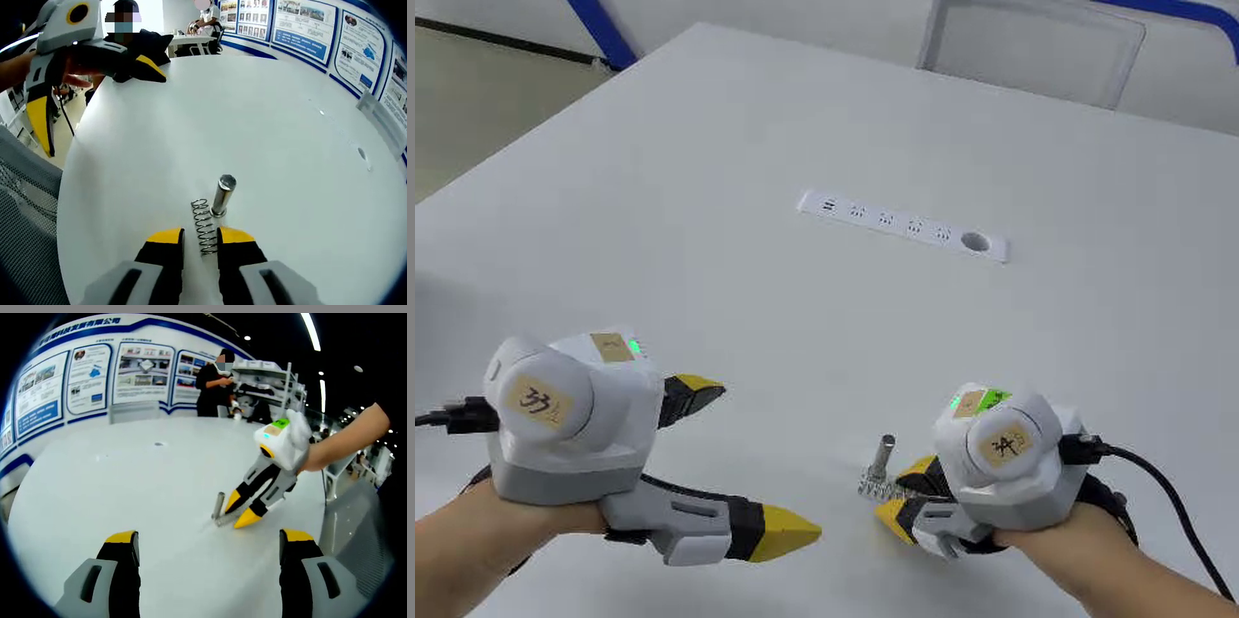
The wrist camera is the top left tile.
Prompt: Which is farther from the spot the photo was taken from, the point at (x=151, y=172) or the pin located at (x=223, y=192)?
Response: The point at (x=151, y=172).

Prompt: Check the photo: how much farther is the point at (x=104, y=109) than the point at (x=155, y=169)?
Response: 0.100m.

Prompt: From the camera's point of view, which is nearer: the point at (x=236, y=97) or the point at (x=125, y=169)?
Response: The point at (x=125, y=169).

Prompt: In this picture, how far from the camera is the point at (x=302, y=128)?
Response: 0.228m.

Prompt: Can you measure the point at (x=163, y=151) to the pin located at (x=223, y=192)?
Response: 0.116m.

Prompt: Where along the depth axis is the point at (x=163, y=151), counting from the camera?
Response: 0.182m.

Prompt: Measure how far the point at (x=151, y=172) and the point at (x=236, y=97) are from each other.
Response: 0.223m.

